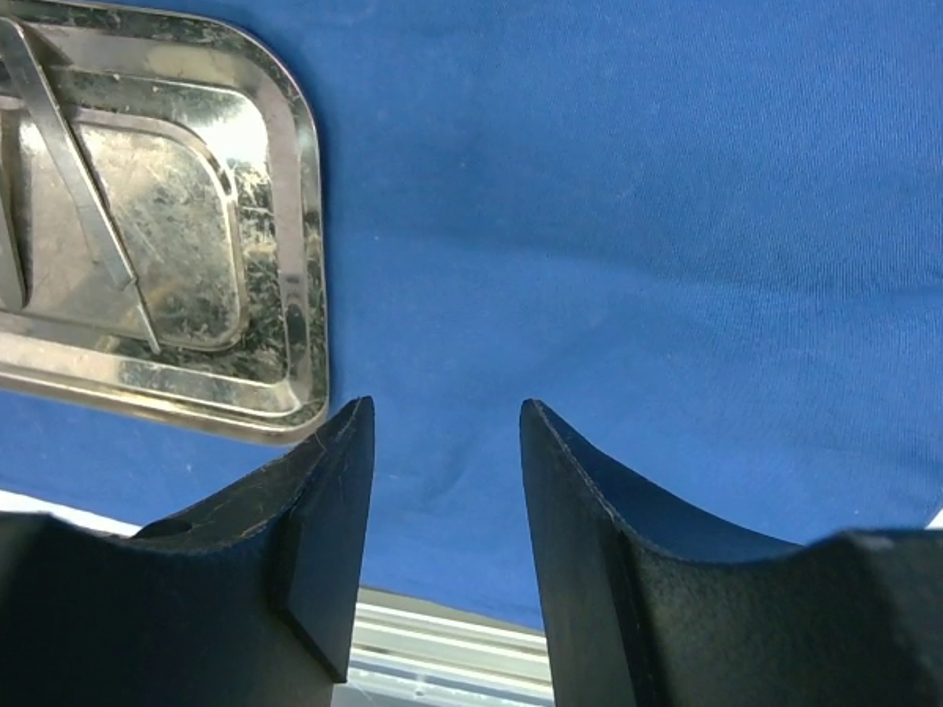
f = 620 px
Operator: what is distance of the tray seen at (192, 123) to the camera
Robot: 7.8 inches.
Operator: Looking at the image, is the tray situated on the gripper's left or right?
Robot: Left.
